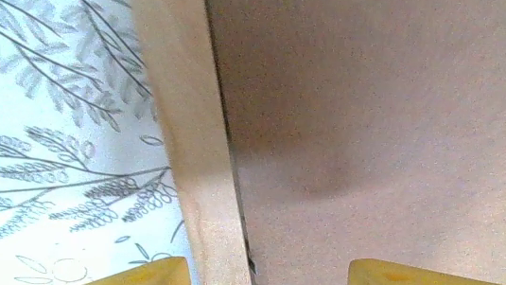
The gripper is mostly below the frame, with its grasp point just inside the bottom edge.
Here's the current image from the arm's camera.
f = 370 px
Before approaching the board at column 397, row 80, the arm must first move 0.031 metres to the right and 0.042 metres up.
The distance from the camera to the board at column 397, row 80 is 0.101 metres.
